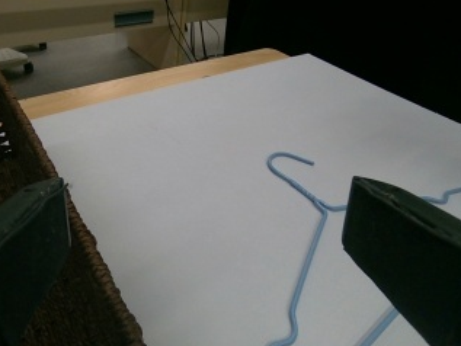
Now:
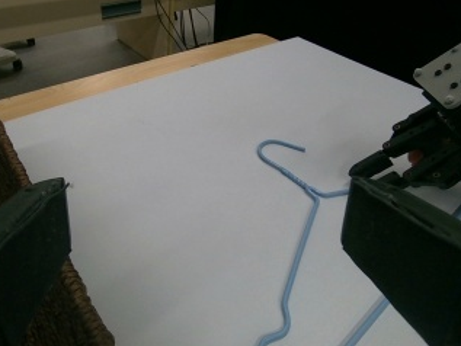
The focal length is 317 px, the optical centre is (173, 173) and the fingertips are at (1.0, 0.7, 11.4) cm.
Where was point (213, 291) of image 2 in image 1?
[222, 295]
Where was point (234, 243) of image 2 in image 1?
[244, 250]
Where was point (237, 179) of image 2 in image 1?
[247, 189]
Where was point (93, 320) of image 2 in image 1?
[124, 311]
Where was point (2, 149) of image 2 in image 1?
[32, 147]
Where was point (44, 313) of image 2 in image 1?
[58, 309]
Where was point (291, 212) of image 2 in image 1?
[299, 223]
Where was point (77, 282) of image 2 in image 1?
[108, 275]
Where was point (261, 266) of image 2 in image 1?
[269, 274]
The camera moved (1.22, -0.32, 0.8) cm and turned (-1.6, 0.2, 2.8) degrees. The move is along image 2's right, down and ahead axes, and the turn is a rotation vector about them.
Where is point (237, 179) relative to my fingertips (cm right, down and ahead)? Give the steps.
Same point in image 1: (247, 189)
Lens distortion: small
Corrected for the turn = (247, 189) rotated by (1.6, -0.2, -2.8) degrees = (246, 177)
Disparity in x = 246 - 237 = 9 px, too small to triangulate
Estimated depth ~ 34.7 cm
Right of the camera = (x - centre x) * depth / focal length = (237 - 173) * 34.7 / 317 = 7.0 cm
Down from the camera = (y - centre y) * depth / focal length = (179 - 173) * 34.7 / 317 = 0.7 cm
Offset = (right, down, depth) - fingertips = (7.0, 0.7, 34.7) - (1.0, 0.7, 11.4) = (6.0, 0.0, 23.3) cm
Is that point where the fingertips would close? no
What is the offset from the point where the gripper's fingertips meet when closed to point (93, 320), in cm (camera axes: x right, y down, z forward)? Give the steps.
Same point in image 1: (124, 311)
Lens distortion: small
Corrected for the turn = (124, 311) rotated by (1.6, -0.2, -2.8) degrees = (130, 303)
Disparity in x = 130 - 93 = 37 px
Pixels from centre = 130 - 173 = -43 px
Depth = (focal length * move right - pixels from centre * move ahead) / disparity = (317 * 1.22 - (-43) * 0.8) / 37 = (386.74 - (-34.4)) / 37 = 421.14 / 37 = 11.4 cm
Right of the camera = (x - centre x) * depth / focal length = (93 - 173) * 11.4 / 317 = -2.9 cm
Down from the camera = (y - centre y) * depth / focal length = (320 - 173) * 11.4 / 317 = 5.3 cm
Offset = (right, down, depth) - fingertips = (-2.9, 5.3, 11.4) - (1.0, 0.7, 11.4) = (-3.9, 4.6, 0.0) cm
Is that point where the fingertips would close? no
